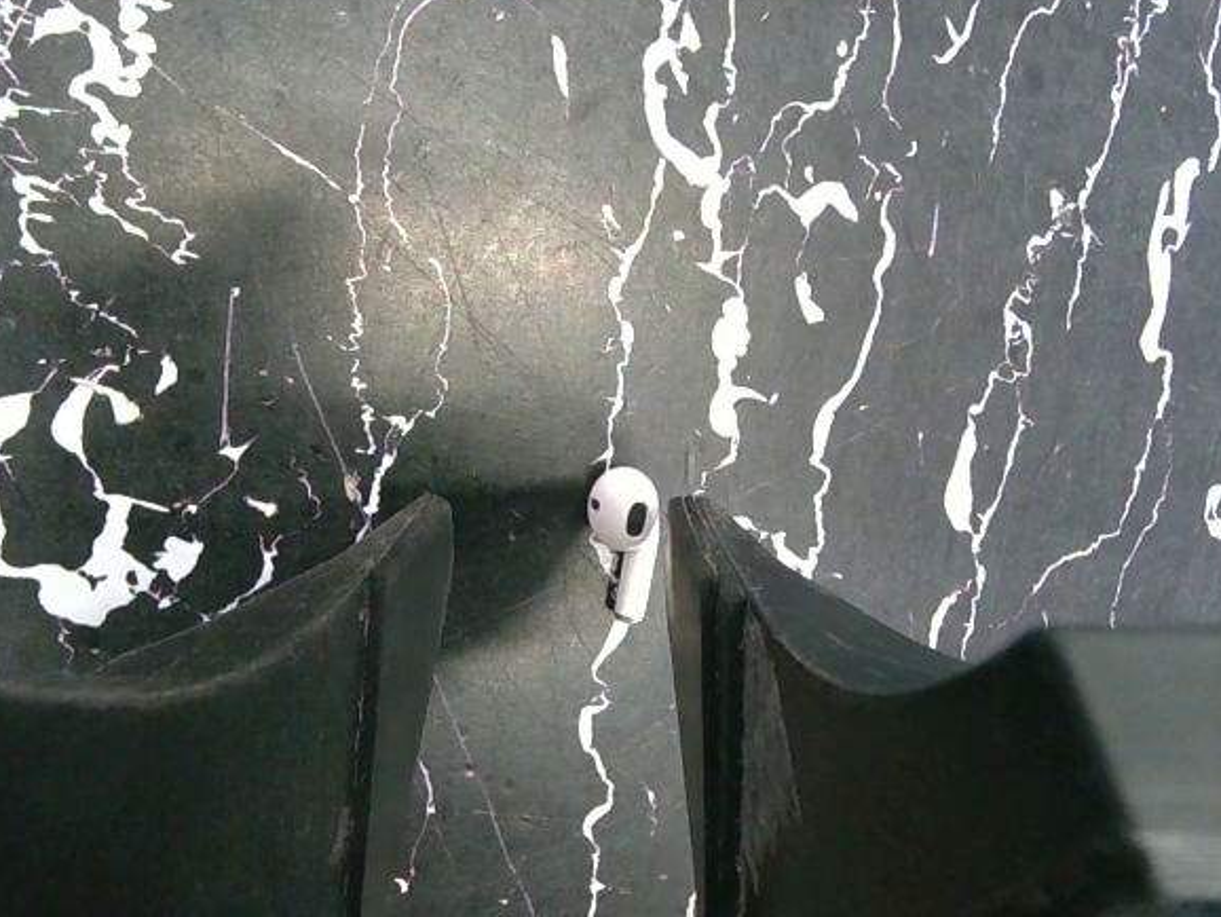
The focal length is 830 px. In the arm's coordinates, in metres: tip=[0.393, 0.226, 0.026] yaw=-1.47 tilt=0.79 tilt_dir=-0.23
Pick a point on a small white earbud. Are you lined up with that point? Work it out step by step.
Small white earbud: at (622, 516)
Where the gripper would land if lowered vertically: (538, 497)
Offset right in the picture ~ 0.015 m
Offset up in the picture ~ -0.003 m
Picture right, in the arm's axes = (cos(yaw), sin(yaw)) = (cos(-1.47), sin(-1.47)) = (0.101, -0.995)
Picture up, in the arm's axes = (-sin(yaw), cos(yaw)) = (0.995, 0.101)
Move = offset right * picture right + offset up * picture up = 0.015 * (0.101, -0.995) + (-0.003) * (0.995, 0.101) = (-0.001, -0.015) m
Target = tip + move = (0.393, 0.226) + (-0.001, -0.015) = (0.392, 0.211) m
Distance to move = sqrt((-0.001)**2 + (-0.015)**2) = 0.015 m
Lined up (within 0.02 m)? 0.015 < 0.02, so yes
